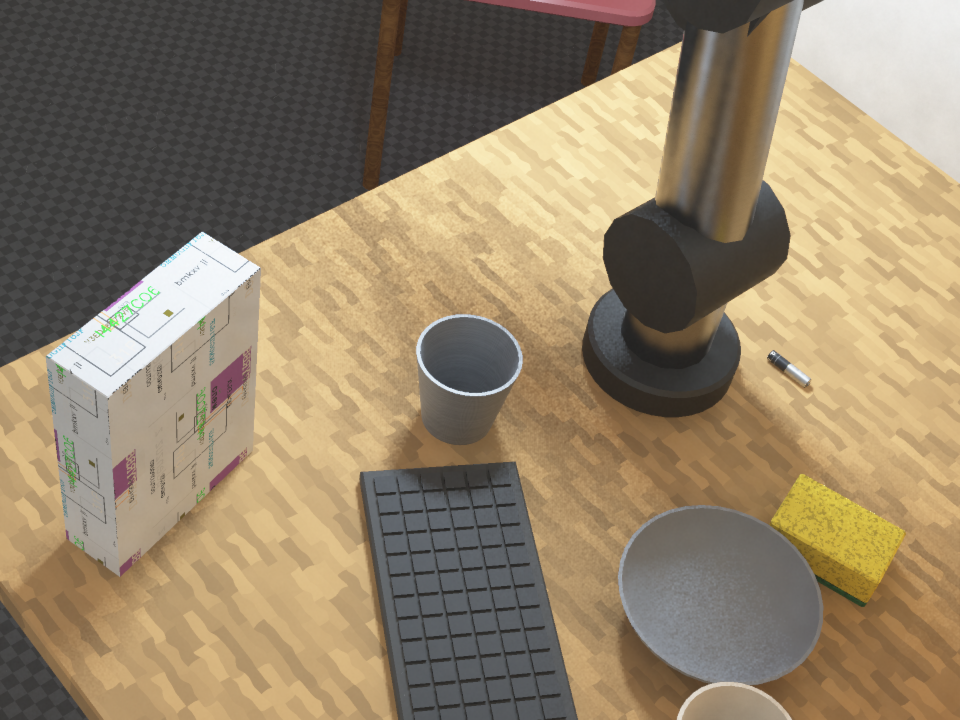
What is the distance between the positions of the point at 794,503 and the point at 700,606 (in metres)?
0.119

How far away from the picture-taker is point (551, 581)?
3.995 feet

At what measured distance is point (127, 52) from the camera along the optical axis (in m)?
2.860

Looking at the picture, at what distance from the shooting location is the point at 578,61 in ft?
9.940

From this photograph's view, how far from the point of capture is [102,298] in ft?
8.089

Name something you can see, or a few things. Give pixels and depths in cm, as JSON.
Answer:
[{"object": "cup", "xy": [468, 369], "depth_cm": 131.2}, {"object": "sponge", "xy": [838, 538], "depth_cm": 123.6}]

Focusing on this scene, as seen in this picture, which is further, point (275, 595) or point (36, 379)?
point (36, 379)

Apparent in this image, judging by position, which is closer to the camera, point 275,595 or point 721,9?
point 721,9

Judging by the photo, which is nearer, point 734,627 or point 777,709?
point 777,709

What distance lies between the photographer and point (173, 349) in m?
1.046

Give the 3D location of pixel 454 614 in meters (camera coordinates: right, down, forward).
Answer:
(-0.019, 0.193, 1.170)

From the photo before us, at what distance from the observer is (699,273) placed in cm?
121.1

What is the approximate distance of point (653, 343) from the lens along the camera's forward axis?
1317 millimetres

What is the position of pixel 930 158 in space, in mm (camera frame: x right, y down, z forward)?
(475, -212, 1621)

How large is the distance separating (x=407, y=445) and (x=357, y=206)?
11.20 inches

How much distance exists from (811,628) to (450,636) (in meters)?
0.279

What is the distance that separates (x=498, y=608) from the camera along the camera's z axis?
3.857 ft

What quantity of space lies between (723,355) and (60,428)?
58.2cm
